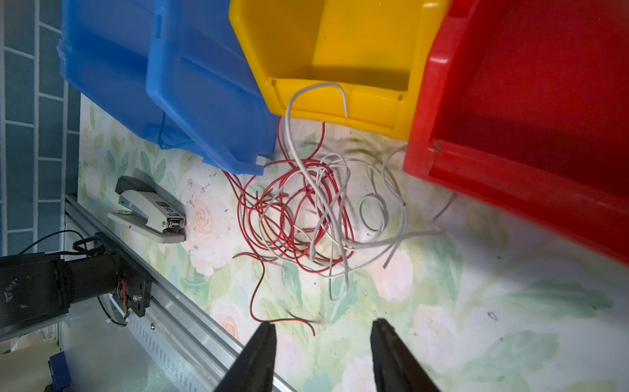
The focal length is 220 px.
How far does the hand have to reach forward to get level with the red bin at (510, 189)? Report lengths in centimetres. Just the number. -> 3.6
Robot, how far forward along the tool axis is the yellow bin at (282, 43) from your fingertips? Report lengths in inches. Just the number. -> 5.1
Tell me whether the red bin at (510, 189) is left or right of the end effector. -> right
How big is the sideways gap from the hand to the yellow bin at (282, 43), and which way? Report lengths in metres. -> left: 0.027
